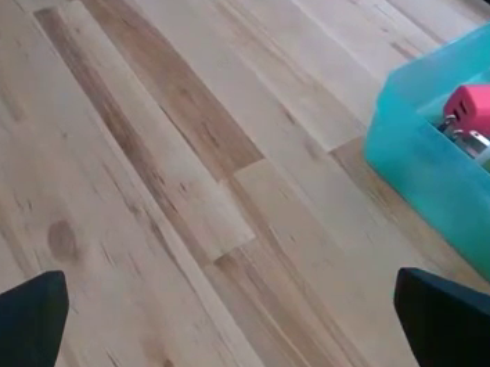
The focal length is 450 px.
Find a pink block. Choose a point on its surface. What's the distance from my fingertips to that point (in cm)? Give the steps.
Where the fingertips would meet: pixel (242, 285), depth ≈ 10.9 cm
Pink block: pixel (486, 105), depth ≈ 32.5 cm
Forward = object depth - fingertip depth = 32.5 - 10.9 = 21.6 cm
Right of the fingertips ≈ 19.9 cm
Down from the fingertips ≈ -9.4 cm
Distance = √(forward² + right² + down²) = √(21.6² + 19.9² + (-9.4)²) = 30.8 cm
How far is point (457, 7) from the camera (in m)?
0.446
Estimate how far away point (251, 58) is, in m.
0.383
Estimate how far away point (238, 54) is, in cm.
38.4
